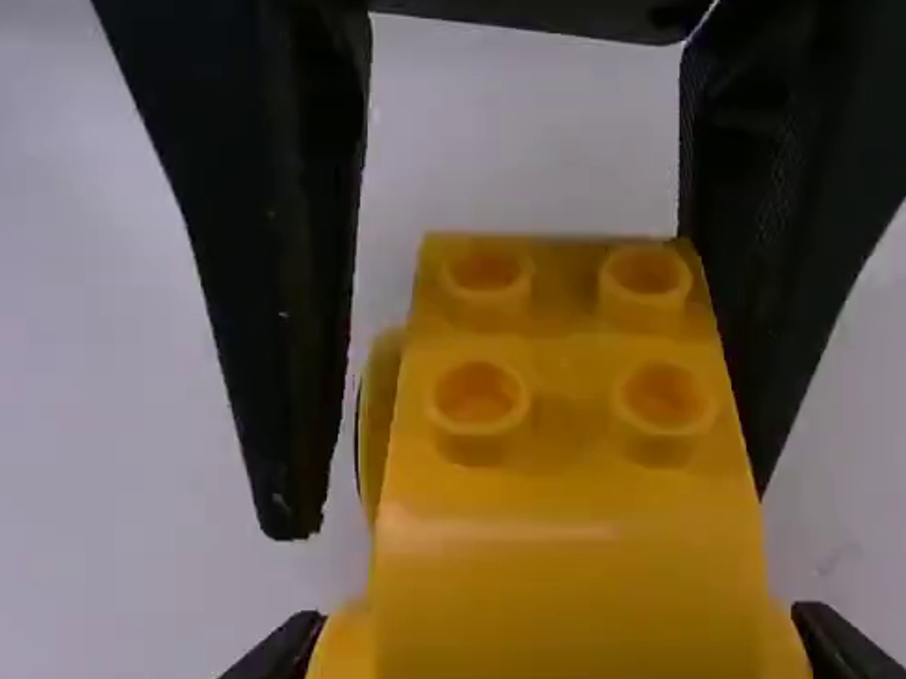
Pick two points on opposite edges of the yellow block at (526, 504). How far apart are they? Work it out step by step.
True span ≈ 3.4 cm
Edge pixels: (379, 504), (758, 504)
Span in pixels = 758 - 379 = 379 px
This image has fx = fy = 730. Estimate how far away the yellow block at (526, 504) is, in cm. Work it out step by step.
Depth = focal length × true span / span in pixels = 730 × 3.4 / 379 = 6.5 cm
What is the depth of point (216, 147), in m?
0.06
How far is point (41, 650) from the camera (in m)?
0.11
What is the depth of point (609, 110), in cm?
21.7
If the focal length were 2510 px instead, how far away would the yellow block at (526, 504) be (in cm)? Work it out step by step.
Depth = focal length × true span / span in pixels = 2510 × 3.4 / 379 = 22.5 cm
